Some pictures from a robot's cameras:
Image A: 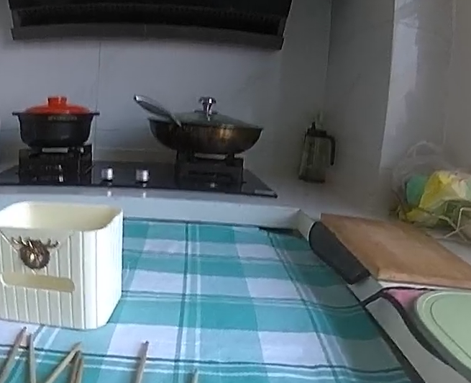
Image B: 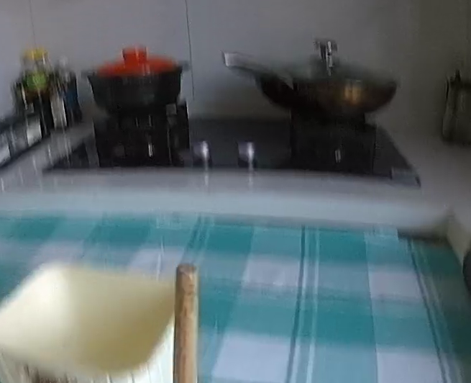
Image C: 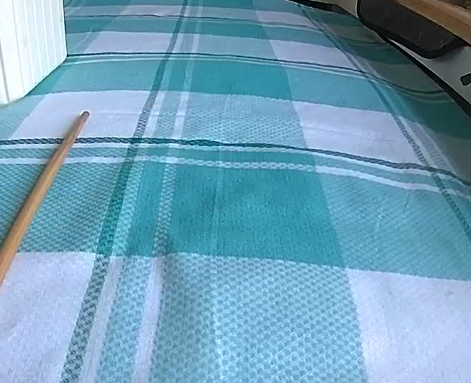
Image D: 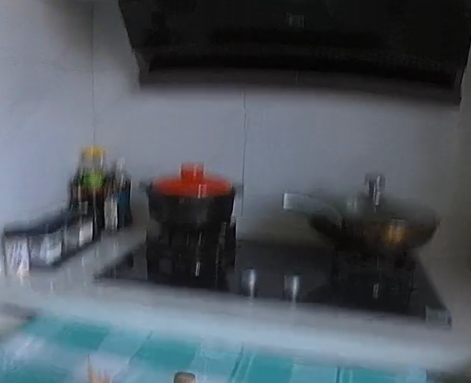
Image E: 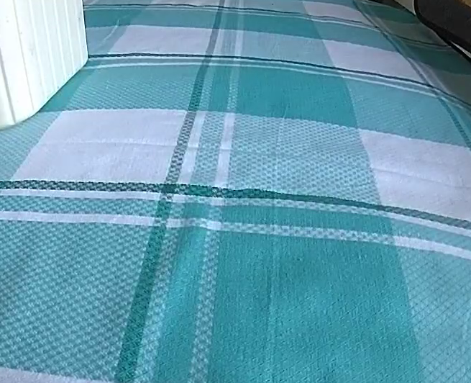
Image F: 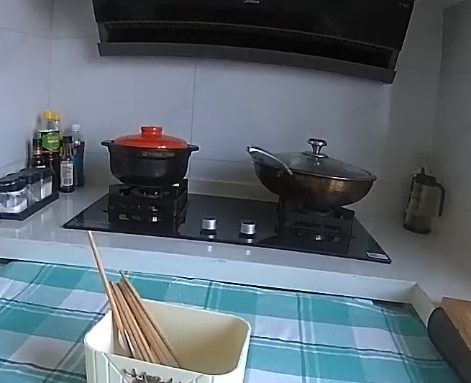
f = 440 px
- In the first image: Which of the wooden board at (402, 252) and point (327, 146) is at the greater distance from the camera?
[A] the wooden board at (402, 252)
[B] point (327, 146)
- B
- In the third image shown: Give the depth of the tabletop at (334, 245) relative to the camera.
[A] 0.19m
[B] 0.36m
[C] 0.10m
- A
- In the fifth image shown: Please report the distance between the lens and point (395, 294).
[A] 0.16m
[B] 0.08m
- A
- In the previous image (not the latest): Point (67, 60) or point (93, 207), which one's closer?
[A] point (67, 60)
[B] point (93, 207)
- B
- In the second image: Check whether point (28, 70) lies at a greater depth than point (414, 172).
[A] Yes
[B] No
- A
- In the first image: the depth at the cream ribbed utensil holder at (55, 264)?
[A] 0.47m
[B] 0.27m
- A
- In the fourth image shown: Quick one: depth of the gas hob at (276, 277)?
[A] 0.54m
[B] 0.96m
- B
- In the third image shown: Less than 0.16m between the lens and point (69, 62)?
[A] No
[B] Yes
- A
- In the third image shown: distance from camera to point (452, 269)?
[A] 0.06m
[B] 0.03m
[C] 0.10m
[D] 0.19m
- D
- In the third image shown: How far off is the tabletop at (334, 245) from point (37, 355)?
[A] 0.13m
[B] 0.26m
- A
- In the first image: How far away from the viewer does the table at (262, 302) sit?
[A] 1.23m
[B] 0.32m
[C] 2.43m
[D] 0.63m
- D
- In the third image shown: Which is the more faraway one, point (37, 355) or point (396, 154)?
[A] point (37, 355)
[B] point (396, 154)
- B
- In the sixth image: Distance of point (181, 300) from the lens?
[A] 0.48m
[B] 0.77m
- B
